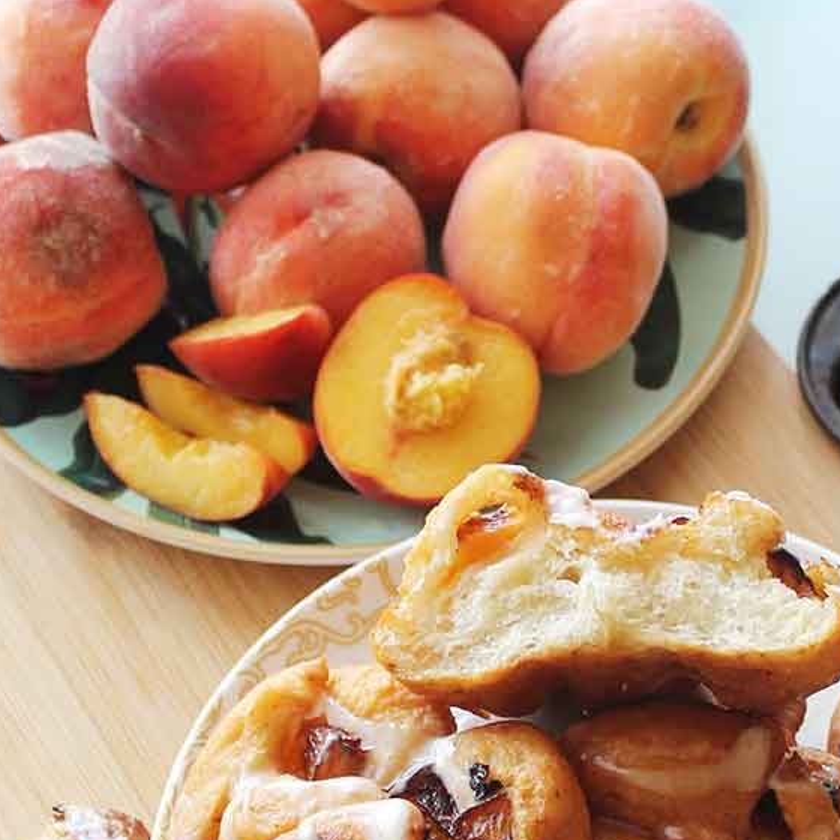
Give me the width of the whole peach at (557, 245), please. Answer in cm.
roughly 6.9 cm
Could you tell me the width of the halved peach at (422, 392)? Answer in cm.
Looks like 6.8 cm.
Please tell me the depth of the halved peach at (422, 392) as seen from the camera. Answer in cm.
Roughly 73.5 cm from the viewpoint.
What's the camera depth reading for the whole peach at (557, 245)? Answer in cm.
That's 75.1 cm.
